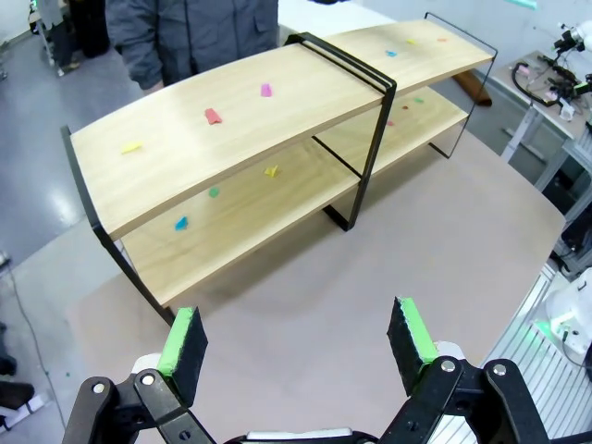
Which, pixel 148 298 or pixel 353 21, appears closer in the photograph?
pixel 148 298

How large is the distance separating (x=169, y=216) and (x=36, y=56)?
180.71 inches

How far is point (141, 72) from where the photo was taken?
763 mm

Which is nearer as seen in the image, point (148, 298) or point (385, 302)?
point (148, 298)

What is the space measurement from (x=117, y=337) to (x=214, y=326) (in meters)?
0.195

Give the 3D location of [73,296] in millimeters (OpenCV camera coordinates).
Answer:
(-1119, 349, 1408)

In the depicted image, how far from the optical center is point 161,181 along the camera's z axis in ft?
1.064

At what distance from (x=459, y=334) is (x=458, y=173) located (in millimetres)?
457

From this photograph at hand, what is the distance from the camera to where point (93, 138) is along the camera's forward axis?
0.360 meters

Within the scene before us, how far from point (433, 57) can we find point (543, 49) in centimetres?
300.2

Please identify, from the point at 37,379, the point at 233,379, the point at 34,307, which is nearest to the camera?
the point at 233,379

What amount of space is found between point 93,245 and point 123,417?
5.973ft

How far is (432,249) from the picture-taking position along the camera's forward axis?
70.3cm

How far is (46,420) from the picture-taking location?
1.042 m

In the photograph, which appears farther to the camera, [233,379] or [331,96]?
[233,379]

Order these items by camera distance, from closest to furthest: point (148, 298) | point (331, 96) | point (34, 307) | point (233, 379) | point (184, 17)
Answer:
point (148, 298)
point (331, 96)
point (233, 379)
point (184, 17)
point (34, 307)

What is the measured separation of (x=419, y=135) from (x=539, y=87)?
1518 millimetres

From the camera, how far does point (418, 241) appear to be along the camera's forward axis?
0.713 meters

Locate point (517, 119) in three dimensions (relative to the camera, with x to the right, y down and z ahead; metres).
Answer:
(2.132, -1.031, 2.624)

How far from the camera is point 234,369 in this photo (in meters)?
0.542

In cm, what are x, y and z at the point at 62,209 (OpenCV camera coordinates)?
(-144.9, -10.9, 173.4)

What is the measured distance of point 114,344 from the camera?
0.545 metres

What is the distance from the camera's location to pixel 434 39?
1.931 ft
